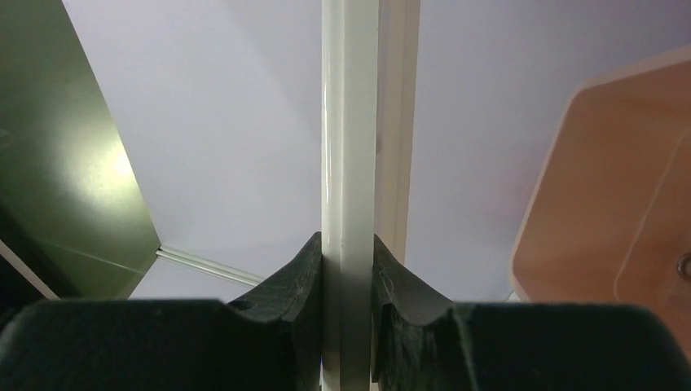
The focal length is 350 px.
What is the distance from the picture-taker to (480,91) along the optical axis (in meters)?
0.486

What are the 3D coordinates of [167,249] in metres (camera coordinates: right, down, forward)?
(-0.558, 0.154, 1.078)

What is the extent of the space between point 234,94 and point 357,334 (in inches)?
23.18

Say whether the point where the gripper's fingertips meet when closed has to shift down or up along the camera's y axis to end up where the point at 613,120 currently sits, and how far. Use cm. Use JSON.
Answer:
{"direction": "up", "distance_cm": 9.4}

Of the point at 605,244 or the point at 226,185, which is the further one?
the point at 226,185

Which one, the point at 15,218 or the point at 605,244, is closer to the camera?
the point at 605,244

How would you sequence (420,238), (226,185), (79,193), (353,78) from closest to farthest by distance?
(353,78), (420,238), (226,185), (79,193)

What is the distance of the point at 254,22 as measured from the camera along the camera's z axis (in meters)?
0.514

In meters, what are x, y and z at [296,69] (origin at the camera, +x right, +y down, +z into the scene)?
(-0.082, -0.201, 0.545)

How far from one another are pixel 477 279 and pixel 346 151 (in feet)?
2.449

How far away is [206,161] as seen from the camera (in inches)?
29.62

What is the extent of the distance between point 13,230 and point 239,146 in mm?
1936

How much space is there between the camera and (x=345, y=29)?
0.312 ft

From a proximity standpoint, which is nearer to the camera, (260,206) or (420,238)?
(420,238)

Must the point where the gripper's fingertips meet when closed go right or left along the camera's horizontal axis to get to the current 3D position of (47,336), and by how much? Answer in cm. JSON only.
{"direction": "left", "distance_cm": 2.6}

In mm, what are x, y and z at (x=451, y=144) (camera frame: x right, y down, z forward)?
(161, -87, 556)

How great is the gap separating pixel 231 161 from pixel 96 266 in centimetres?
165.7

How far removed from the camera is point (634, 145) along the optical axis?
0.338 m

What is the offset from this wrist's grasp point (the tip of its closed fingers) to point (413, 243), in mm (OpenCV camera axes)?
(136, 73, 591)

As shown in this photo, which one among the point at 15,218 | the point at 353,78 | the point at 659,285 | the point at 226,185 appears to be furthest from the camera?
the point at 15,218

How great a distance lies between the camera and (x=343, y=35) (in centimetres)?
9.5

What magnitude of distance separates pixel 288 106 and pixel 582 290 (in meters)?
0.484

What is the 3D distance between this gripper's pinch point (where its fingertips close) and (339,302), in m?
0.047

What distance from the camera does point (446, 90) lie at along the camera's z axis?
1.636 feet

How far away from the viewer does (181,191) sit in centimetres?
85.5

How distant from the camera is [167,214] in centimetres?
95.3

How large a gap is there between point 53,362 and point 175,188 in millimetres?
918
